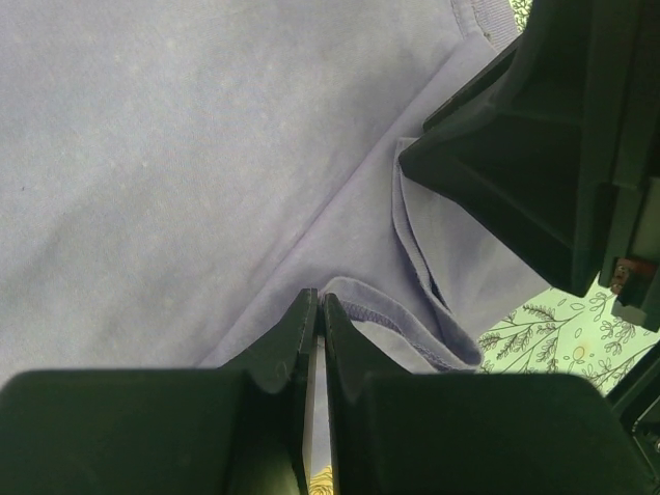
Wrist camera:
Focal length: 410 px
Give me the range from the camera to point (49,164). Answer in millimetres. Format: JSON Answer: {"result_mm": 138}
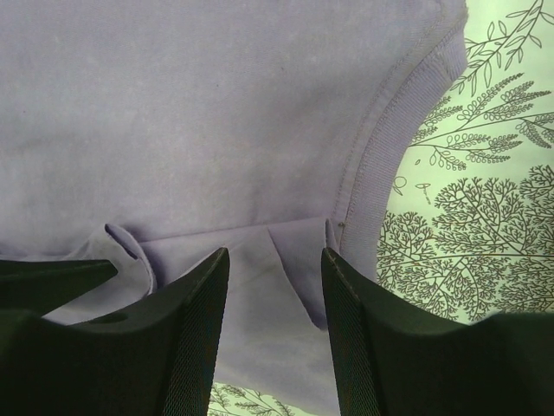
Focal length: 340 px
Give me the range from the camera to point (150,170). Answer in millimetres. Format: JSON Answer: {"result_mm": 190}
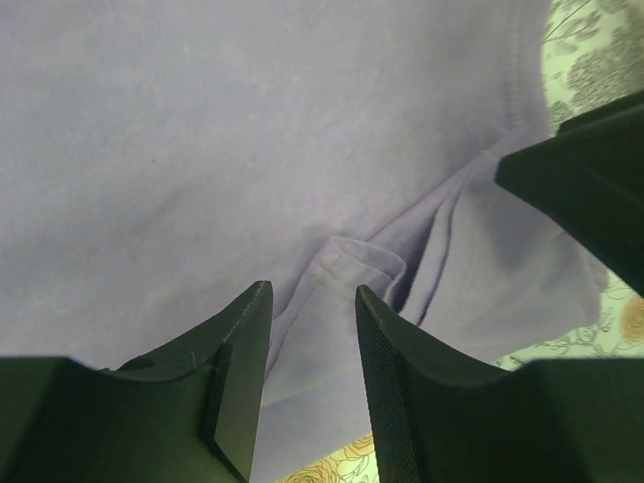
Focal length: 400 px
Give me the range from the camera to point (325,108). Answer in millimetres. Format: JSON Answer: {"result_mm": 183}
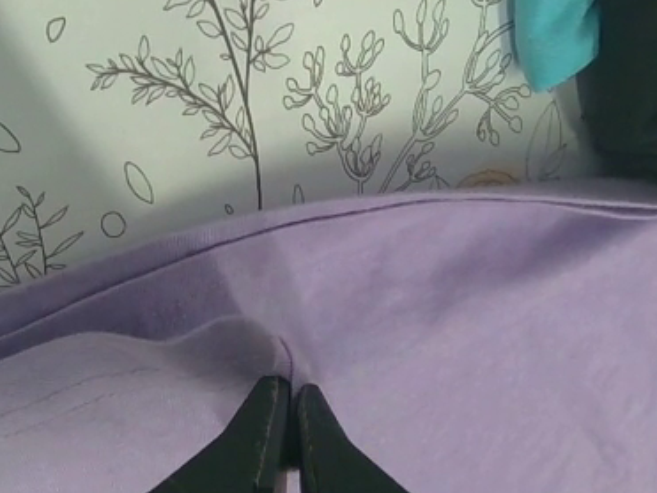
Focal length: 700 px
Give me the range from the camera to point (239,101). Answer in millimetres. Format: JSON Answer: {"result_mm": 165}
